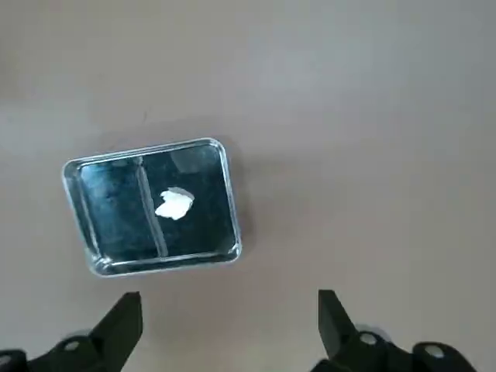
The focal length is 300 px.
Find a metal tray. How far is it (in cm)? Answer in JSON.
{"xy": [114, 189], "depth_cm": 48.6}
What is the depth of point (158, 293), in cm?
52.8
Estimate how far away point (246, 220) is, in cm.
48.7
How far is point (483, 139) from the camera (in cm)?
43.3
